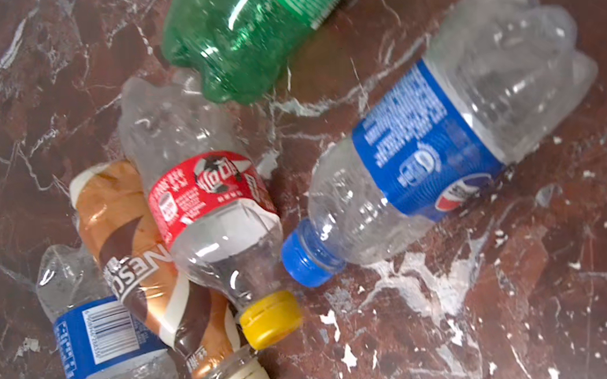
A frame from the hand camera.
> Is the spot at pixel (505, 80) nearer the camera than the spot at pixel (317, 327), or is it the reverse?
The spot at pixel (505, 80)
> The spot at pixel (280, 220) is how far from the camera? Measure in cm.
24.9 centimeters
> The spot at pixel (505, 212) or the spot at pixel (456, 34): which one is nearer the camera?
The spot at pixel (456, 34)
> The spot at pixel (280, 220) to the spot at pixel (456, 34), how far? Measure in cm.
14.8 centimeters
